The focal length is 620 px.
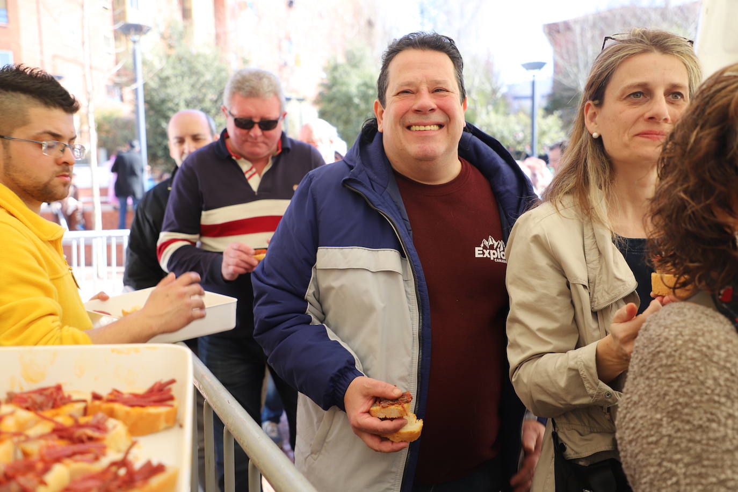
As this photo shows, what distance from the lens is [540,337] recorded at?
70.7 inches

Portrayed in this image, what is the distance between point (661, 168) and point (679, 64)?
82 centimetres

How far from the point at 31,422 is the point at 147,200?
9.98 feet

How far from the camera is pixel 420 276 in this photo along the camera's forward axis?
2104mm

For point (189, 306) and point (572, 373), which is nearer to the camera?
point (572, 373)

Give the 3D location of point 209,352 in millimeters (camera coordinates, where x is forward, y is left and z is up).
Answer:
(3572, 923, -618)

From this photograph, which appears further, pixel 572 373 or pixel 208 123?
pixel 208 123

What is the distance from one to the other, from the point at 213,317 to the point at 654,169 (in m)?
1.67

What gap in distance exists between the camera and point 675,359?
1.00 meters

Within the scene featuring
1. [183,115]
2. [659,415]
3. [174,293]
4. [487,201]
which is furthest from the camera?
[183,115]

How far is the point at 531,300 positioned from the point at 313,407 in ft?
2.96

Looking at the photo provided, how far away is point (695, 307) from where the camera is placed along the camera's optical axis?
41.0 inches

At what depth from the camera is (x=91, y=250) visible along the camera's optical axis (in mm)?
8750

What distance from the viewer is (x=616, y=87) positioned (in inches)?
74.1

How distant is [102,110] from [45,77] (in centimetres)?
2534

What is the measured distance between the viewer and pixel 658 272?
1.29 m

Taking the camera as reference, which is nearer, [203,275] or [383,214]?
[383,214]

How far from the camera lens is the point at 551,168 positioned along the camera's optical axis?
40.7 ft

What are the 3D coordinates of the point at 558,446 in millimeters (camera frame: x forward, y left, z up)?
(1827, -563, -593)

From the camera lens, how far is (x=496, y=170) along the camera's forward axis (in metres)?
2.47

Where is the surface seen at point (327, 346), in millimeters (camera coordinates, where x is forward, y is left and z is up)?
(2051, 137, -333)

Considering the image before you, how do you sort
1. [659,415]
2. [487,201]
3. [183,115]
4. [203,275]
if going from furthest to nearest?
[183,115] > [203,275] > [487,201] > [659,415]

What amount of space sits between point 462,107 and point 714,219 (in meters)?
1.47
